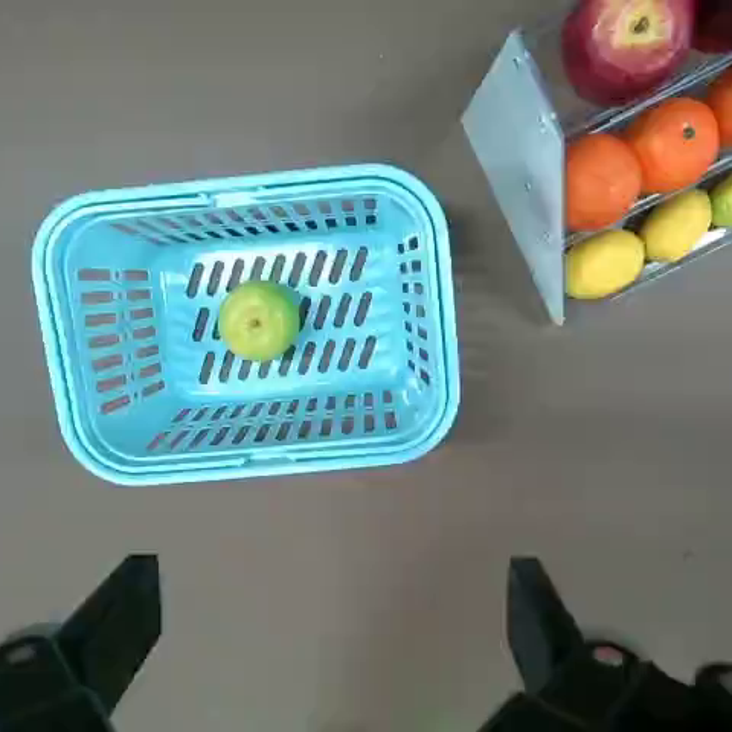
Could a parallel gripper set to 70 cm close around the blue basket? (yes/no)
Yes.
Next: the green apple or the blue basket, which is closer to the camera?
The blue basket.
